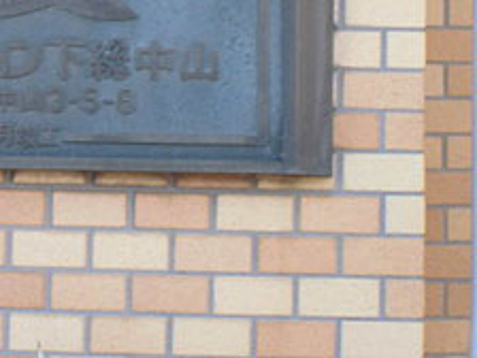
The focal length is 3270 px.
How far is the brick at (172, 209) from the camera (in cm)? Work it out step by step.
Edges: (135, 211), (209, 213)
Real size ≈ 9.1 cm
Size in pixels = √((209 - 135)² + (213 - 211)²) = 74 px
Depth = focal length × real size / size in pixels = 3270 × 9.1 / 74 = 402.1 cm
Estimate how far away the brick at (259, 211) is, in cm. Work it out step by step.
Edges: (215, 212), (293, 214)
Real size ≈ 9.5 cm
Size in pixels = √((293 - 215)² + (214 - 212)²) = 78 px
Depth = focal length × real size / size in pixels = 3270 × 9.5 / 78 = 398.3 cm
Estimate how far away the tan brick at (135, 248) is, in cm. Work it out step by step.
Edges: (92, 252), (169, 252)
Real size ≈ 9.4 cm
Size in pixels = 169 - 92 = 77 px
Depth = focal length × real size / size in pixels = 3270 × 9.4 / 77 = 399.2 cm
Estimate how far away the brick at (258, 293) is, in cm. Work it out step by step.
Edges: (213, 295), (292, 296)
Real size ≈ 9.6 cm
Size in pixels = √((292 - 213)² + (296 - 295)²) = 79 px
Depth = focal length × real size / size in pixels = 3270 × 9.6 / 79 = 397.4 cm
